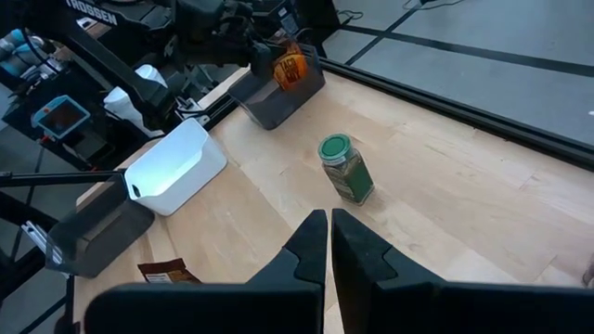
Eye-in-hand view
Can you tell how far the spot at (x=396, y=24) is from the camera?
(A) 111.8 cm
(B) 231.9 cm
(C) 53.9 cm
B
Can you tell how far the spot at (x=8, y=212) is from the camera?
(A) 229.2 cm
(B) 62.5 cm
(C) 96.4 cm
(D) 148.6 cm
B
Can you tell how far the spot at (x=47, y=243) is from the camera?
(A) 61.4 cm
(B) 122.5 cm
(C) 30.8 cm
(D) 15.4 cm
A
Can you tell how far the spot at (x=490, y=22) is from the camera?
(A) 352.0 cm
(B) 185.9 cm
B
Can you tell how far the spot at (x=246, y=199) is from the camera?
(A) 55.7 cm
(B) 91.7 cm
A
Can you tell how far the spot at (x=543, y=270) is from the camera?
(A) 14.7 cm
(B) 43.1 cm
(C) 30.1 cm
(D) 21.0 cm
C
